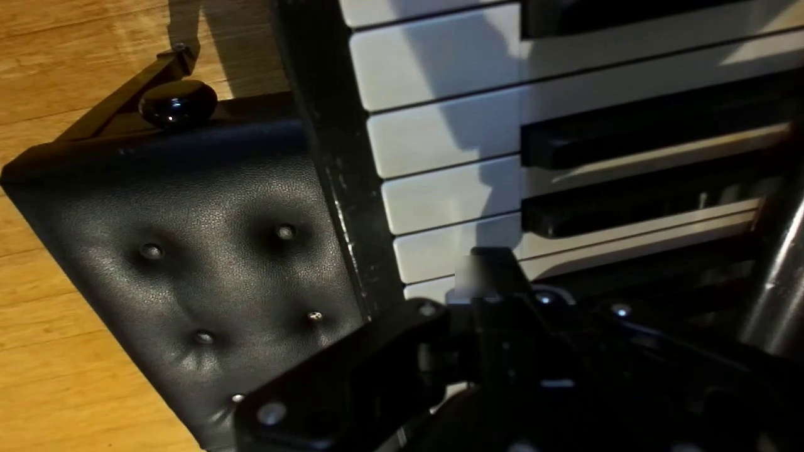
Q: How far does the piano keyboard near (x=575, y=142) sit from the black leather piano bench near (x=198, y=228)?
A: Roughly 43.5 centimetres
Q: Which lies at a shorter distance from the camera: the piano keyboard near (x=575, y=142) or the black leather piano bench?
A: The piano keyboard
